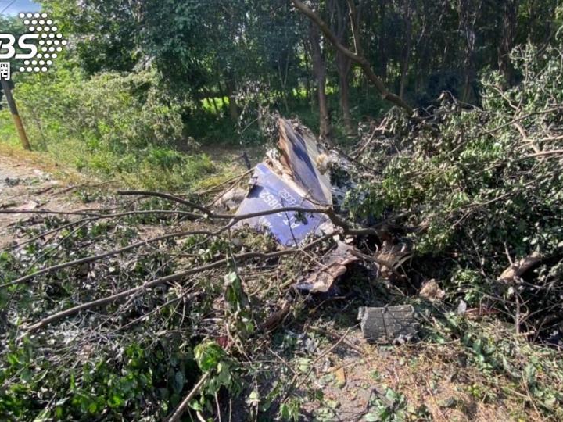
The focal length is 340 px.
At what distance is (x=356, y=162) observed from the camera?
11.7 ft

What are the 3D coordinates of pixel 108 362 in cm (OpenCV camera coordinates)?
(-89, 78, 180)

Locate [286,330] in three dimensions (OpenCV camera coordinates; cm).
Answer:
(4, 87, 249)

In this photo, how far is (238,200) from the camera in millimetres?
4381

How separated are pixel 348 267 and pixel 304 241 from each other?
43 centimetres

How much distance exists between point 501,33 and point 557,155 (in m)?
9.30

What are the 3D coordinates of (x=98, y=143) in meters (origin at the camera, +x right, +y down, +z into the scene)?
(-3.85, -1.43, 7.38)

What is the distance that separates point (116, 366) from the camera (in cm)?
188

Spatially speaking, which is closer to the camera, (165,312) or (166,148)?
(165,312)

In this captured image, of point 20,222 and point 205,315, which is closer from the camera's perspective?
point 205,315

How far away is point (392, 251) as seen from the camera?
113 inches

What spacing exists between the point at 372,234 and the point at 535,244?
47.0 inches

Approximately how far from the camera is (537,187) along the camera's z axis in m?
2.36

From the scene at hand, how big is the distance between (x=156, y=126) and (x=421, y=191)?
544 centimetres

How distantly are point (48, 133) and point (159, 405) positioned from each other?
34.7 feet

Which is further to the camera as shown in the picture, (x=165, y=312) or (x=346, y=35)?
(x=346, y=35)

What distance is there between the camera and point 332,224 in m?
3.07

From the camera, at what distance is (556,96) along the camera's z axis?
9.19 feet

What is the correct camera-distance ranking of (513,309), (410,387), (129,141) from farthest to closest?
(129,141)
(513,309)
(410,387)

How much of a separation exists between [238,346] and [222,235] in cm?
102

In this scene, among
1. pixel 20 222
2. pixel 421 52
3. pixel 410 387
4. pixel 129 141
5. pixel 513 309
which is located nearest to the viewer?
pixel 410 387

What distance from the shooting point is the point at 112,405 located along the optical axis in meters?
1.73

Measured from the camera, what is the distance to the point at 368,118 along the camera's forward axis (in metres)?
4.74
